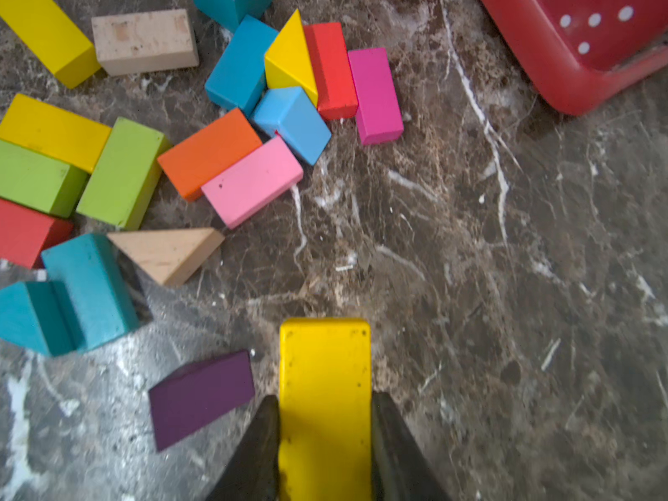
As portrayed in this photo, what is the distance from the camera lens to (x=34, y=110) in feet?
0.542

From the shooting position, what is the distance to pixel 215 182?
0.176 metres

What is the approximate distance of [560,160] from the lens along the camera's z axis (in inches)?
9.21

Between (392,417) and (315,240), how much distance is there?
129 millimetres

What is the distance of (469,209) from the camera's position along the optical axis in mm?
217

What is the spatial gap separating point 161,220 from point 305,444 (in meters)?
0.162

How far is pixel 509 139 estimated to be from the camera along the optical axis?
0.229 metres

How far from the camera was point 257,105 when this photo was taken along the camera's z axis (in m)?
0.197

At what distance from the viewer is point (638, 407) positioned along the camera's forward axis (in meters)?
0.221

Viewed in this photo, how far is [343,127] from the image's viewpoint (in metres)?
0.209

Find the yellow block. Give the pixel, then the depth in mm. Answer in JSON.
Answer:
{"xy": [325, 381], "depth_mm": 86}

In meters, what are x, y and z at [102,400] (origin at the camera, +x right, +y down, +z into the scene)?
(-0.141, 0.085, 0.167)

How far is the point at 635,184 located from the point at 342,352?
0.306m

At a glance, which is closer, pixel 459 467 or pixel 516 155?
pixel 459 467

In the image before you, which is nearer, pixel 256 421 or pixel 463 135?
pixel 256 421

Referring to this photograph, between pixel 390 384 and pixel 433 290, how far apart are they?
68 millimetres

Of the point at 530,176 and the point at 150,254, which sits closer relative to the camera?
the point at 150,254

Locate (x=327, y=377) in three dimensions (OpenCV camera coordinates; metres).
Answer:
(-0.002, 0.036, 0.086)
